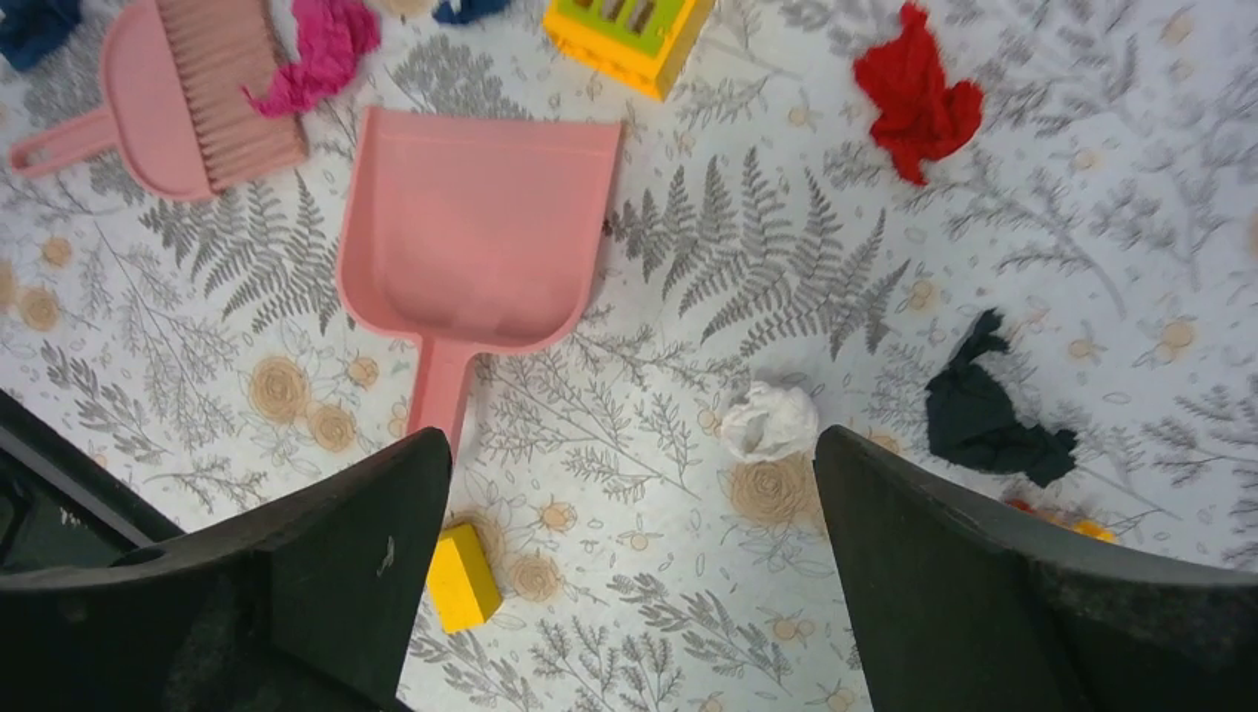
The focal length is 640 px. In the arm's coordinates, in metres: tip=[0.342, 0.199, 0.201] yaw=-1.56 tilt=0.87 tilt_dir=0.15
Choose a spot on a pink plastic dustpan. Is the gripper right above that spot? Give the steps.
Pink plastic dustpan: pixel (473, 223)
Spot straight below the gripper: (697, 390)
Gap right in the picture ≈ -0.121 m
Gap up in the picture ≈ 0.092 m
Picture right, in the arm's axes = (cos(yaw), sin(yaw)) = (cos(-1.56), sin(-1.56)) = (0.011, -1.000)
Picture up, in the arm's axes = (-sin(yaw), cos(yaw)) = (1.000, 0.011)
Move = gap right · picture right + gap up · picture up = -0.121 · (0.011, -1.000) + 0.092 · (1.000, 0.011) = (0.091, 0.122) m
Target = tip + move = (0.342, 0.199) + (0.091, 0.122) = (0.433, 0.321) m
Distance to move = √(0.091² + 0.122²) = 0.152 m
Lined up (within 0.02 m)? 0.152 ≥ 0.02, so no
